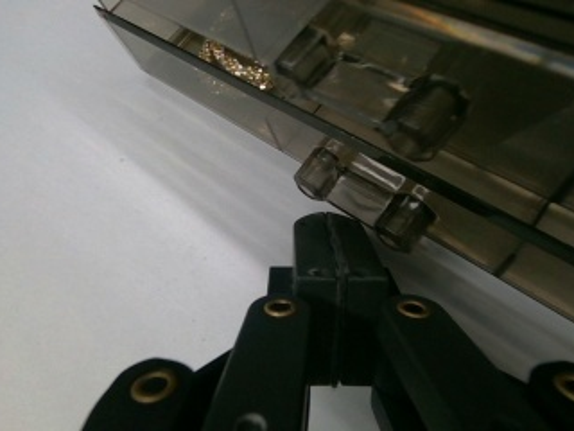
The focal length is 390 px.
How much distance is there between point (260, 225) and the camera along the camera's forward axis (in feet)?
0.404

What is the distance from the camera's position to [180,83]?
0.474 ft

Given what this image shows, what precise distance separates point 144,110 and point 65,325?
0.086 meters

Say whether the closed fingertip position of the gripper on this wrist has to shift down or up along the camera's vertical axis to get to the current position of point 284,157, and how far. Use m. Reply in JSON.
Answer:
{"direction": "up", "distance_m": 0.026}

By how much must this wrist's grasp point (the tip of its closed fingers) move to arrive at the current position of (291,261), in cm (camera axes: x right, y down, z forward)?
(-0.7, 0.7, 0.3)

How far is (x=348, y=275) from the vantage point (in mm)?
70

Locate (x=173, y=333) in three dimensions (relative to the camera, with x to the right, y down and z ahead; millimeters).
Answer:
(-34, 35, 117)

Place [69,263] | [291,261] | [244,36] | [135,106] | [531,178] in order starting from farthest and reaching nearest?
1. [135,106]
2. [69,263]
3. [291,261]
4. [244,36]
5. [531,178]

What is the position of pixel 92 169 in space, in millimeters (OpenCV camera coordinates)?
(-76, -18, 152)

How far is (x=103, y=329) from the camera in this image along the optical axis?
0.123 meters

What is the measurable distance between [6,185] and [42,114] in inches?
1.42

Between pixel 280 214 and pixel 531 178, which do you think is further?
pixel 280 214

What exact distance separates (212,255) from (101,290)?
41 millimetres

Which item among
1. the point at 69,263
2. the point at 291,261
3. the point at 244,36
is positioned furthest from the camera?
the point at 69,263

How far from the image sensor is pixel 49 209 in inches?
5.89

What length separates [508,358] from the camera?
0.304ft

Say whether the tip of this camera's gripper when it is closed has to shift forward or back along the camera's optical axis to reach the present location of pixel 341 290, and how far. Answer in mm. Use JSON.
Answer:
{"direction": "back", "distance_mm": 42}

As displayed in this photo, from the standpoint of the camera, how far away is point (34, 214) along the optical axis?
0.150m

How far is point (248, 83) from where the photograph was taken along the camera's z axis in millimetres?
82

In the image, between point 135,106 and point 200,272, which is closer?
point 200,272

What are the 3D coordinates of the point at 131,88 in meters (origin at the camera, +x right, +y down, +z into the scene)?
(-0.065, -0.053, 0.163)

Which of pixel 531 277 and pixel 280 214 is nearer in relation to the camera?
pixel 531 277

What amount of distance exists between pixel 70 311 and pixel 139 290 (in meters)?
0.026

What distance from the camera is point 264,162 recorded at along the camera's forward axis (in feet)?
0.432

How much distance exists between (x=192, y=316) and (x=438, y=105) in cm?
9.0

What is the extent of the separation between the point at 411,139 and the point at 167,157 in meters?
0.103

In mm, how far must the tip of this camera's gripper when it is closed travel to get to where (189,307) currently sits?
44
